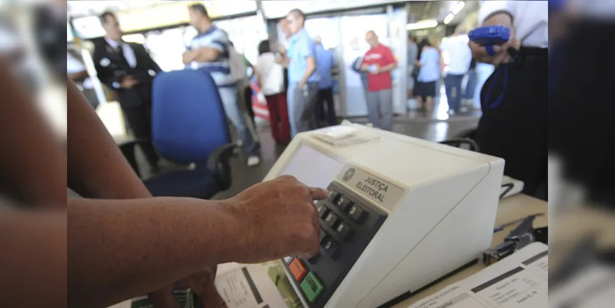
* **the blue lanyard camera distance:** 5.8 feet
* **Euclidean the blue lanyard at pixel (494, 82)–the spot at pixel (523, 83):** 0.6 feet
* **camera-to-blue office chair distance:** 7.6 feet
